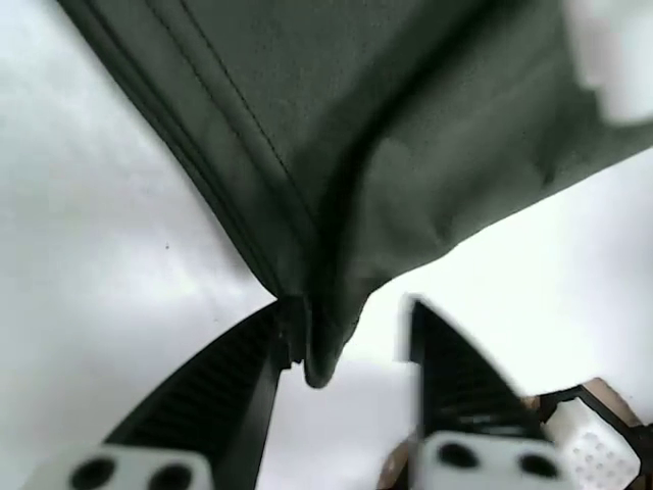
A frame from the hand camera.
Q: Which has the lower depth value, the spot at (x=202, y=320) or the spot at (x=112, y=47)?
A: spot at (x=112, y=47)
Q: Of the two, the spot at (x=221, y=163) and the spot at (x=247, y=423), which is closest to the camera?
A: spot at (x=247, y=423)
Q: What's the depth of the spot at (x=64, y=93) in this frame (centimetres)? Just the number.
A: 12.8
